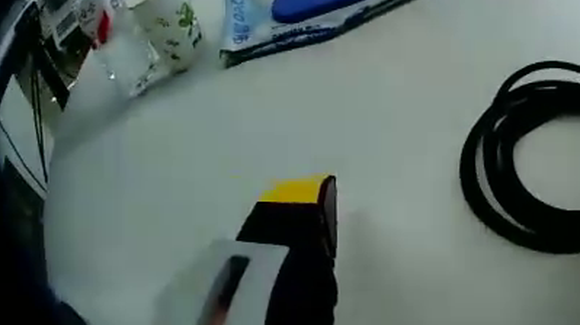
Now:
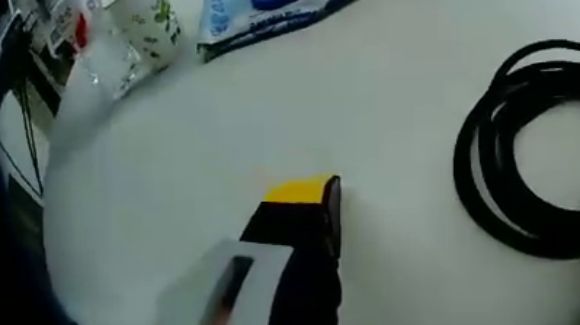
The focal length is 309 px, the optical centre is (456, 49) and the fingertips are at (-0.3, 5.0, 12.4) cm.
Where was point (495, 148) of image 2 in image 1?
[497, 156]
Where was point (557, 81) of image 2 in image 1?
[553, 98]
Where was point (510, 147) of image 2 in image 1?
[511, 154]
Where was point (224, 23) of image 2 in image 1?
[246, 33]
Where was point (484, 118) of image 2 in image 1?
[488, 128]
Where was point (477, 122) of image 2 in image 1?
[482, 132]
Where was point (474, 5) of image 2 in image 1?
[481, 27]
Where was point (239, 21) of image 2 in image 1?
[261, 31]
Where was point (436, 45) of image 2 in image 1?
[446, 64]
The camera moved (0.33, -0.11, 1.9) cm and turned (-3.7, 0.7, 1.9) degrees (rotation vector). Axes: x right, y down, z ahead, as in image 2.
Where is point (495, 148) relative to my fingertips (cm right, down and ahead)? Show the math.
Same point in image 1: (497, 156)
Lens distortion: small
Without the rotation = (497, 156) rotated by (3.7, -0.7, -1.9) degrees = (496, 133)
Disparity in y = 133 - 148 = -15 px
Pixels from centre = 133 - 49 = 84 px
Depth = (focal length · move down - pixels from centre · move ahead) / disparity = (309 · (-0.11) - 84 · 1.9) / (-15) = (-33.99 - 159.6) / (-15) = -193.59 / (-15) = 12.9 cm
Right of the camera ≈ 1.7 cm
Down from the camera ≈ 4.3 cm
From the fingertips = (right, down, depth) - fingertips = (1.7, 4.3, 12.9) - (-0.3, 5.0, 12.4) = (2.0, -0.7, 0.5) cm
Would the fingertips close on that exact spot? yes
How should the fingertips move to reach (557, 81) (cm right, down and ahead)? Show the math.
Same point in image 1: (553, 98)
Lens distortion: small
Without the rotation = (553, 98) rotated by (3.7, -0.7, -1.9) degrees = (549, 74)
Disparity in x = 549 - 557 = -8 px, too small to triangulate
Estimated depth ≈ 16.1 cm
Right of the camera ≈ 5.5 cm
Down from the camera ≈ 1.8 cm
From the fingertips = (right, down, depth) - fingertips = (5.5, 1.8, 16.1) - (-0.3, 5.0, 12.4) = (5.8, -3.2, 3.7) cm
Would the fingertips close on that exact spot? no
